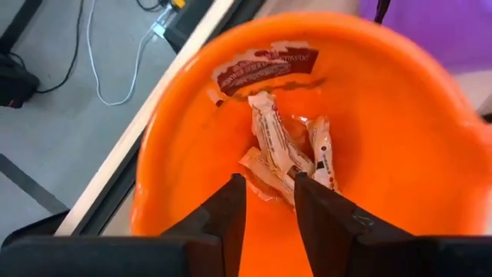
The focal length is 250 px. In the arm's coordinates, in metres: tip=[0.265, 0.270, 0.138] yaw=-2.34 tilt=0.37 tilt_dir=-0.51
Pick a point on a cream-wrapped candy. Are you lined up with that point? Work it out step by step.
Cream-wrapped candy: pixel (275, 179)
Going straight down, the gripper lands at: (272, 163)
Error right in the image ≈ 0.003 m
Error up in the image ≈ -0.014 m
Image right, in the arm's axes = (cos(yaw), sin(yaw)) = (cos(-2.34), sin(-2.34)) = (-0.696, -0.718)
Image up, in the arm's axes = (-sin(yaw), cos(yaw)) = (0.718, -0.696)
Move = error right × image right + error up × image up = 0.003 × (-0.696, -0.718) + (-0.014) × (0.718, -0.696) = (-0.012, 0.008) m
Goal = tip + move = (0.265, 0.270) + (-0.012, 0.008) = (0.253, 0.278) m
Length of the move = √((-0.012)² + 0.008²) = 0.014 m
Lined up (within 0.02 m)? 0.014 < 0.02, so yes
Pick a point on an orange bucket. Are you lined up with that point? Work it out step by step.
Orange bucket: pixel (344, 71)
Going straight down, the gripper lands at: (272, 163)
Error right in the image ≈ 0.043 m
Error up in the image ≈ 0.062 m
Image right, in the arm's axes = (cos(yaw), sin(yaw)) = (cos(-2.34), sin(-2.34)) = (-0.696, -0.718)
Image up, in the arm's axes = (-sin(yaw), cos(yaw)) = (0.718, -0.696)
Move = error right × image right + error up × image up = 0.043 × (-0.696, -0.718) + 0.062 × (0.718, -0.696) = (0.015, -0.074) m
Goal = tip + move = (0.265, 0.270) + (0.015, -0.074) = (0.280, 0.196) m
Length of the move = √(0.015² + (-0.074)²) = 0.076 m
Lined up (within 0.02 m)? 0.076 ≥ 0.02, so no
